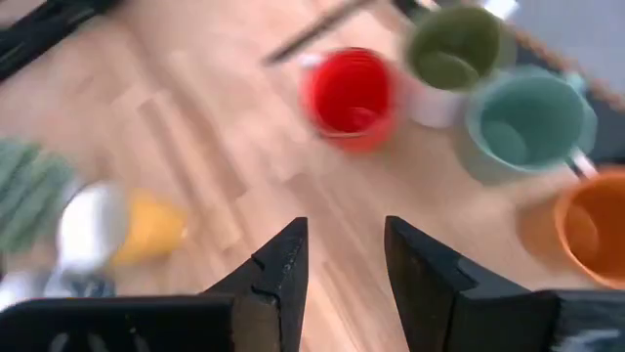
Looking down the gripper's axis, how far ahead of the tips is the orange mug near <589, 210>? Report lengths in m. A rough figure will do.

0.18 m.

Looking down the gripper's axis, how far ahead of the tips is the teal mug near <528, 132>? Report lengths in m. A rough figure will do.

0.21 m.

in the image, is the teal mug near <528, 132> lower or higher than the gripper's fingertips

Higher.

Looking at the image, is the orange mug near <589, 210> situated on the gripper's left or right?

Right.

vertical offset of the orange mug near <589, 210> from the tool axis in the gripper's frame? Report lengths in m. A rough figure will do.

Down by 0.08 m.

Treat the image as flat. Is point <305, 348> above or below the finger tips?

Below.

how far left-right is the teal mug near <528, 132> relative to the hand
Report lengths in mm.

Right by 199 mm.

